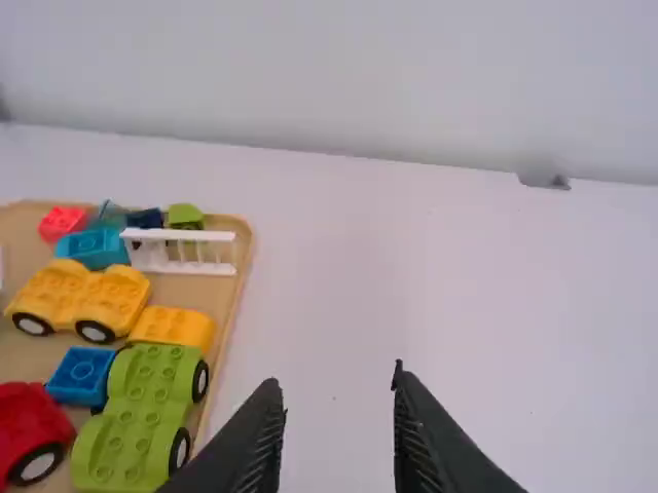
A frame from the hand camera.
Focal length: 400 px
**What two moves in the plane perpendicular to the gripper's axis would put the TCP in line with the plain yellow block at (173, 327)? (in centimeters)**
left: 12.6 centimeters; down: 11.4 centimeters

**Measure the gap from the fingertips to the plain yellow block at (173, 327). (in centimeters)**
24.6 centimeters

